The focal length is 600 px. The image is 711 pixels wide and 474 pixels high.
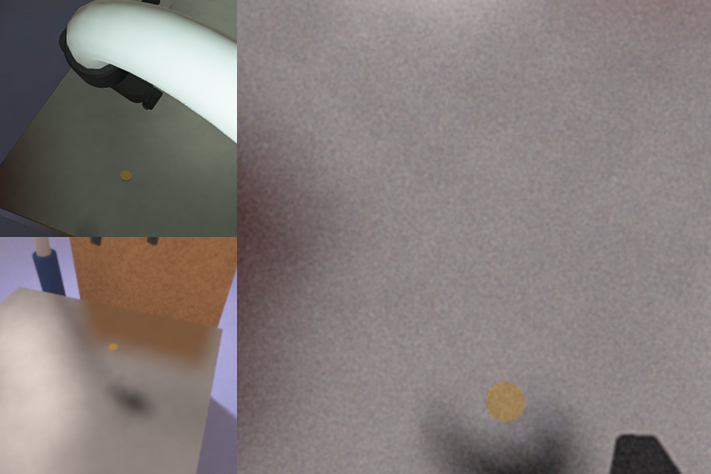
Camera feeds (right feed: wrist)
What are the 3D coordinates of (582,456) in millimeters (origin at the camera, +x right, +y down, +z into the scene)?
(61, 125, 353)

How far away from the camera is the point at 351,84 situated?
1.415 feet

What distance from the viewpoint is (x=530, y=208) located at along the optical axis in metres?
0.394

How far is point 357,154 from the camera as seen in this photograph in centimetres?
41.6

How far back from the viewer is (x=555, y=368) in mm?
367

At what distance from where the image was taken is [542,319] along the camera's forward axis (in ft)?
1.230

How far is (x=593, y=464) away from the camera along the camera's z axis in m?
0.351

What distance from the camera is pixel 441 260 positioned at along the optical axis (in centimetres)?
39.0

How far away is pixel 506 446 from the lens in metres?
0.357

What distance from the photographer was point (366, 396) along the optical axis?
14.61 inches
